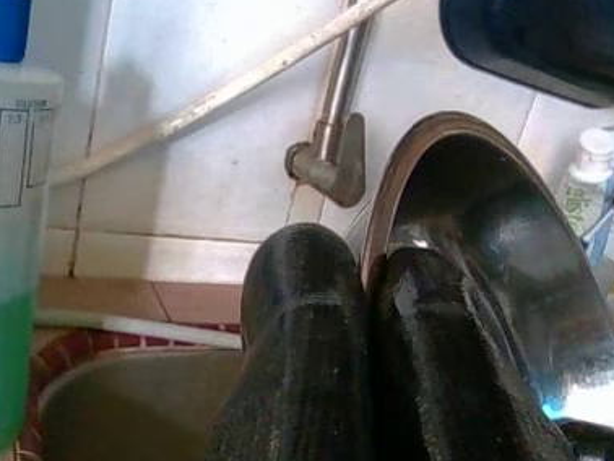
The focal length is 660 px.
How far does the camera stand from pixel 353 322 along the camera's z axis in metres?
0.076

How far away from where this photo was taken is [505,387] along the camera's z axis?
0.066 meters

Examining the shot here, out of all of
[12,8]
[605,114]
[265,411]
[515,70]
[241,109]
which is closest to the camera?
[265,411]

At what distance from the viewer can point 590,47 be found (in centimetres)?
53.6

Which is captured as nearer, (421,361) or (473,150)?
(421,361)

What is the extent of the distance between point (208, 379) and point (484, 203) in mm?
287

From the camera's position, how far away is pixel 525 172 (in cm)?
20.0

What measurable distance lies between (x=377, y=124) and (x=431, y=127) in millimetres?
377

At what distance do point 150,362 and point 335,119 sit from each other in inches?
8.18

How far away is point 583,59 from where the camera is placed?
0.540 meters

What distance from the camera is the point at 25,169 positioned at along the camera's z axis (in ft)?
0.809

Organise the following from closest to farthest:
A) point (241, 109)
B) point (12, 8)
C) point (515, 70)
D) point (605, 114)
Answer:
point (12, 8) → point (241, 109) → point (515, 70) → point (605, 114)

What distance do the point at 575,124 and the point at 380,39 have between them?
0.244 metres

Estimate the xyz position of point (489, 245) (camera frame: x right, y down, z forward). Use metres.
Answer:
(0.060, 0.005, 0.215)

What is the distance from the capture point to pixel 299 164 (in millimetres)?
491

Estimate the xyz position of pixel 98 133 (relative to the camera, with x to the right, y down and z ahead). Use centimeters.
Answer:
(-13.6, -6.3, 43.2)

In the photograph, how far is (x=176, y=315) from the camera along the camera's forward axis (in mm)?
449

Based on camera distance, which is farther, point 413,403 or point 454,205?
point 454,205

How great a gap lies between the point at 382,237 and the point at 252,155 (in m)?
0.385

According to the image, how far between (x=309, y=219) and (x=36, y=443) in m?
0.279

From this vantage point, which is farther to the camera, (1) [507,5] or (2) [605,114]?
(2) [605,114]

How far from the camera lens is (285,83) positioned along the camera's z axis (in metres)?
0.476

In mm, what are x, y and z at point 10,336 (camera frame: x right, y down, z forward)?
(-123, 44, 273)
